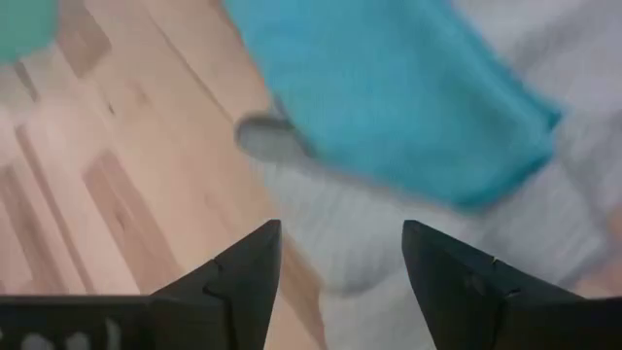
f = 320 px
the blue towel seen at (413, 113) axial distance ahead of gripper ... 7.4 cm
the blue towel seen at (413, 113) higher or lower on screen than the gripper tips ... higher
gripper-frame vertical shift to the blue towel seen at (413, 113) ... 2.9 cm up
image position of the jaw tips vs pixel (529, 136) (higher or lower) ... lower
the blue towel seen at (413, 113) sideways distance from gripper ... 4.4 cm to the right
